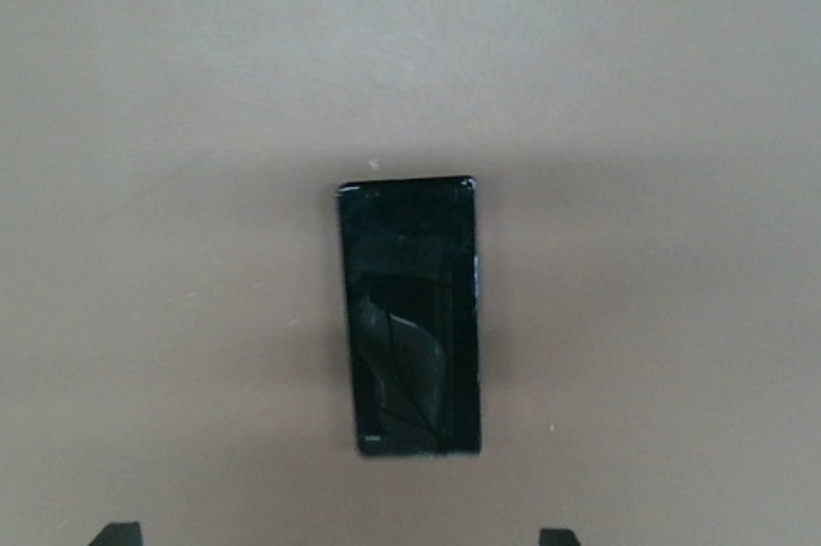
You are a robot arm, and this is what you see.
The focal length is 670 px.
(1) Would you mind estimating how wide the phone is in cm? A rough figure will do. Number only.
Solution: 7
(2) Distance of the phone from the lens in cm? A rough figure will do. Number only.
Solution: 35
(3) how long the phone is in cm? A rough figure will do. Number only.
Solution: 16
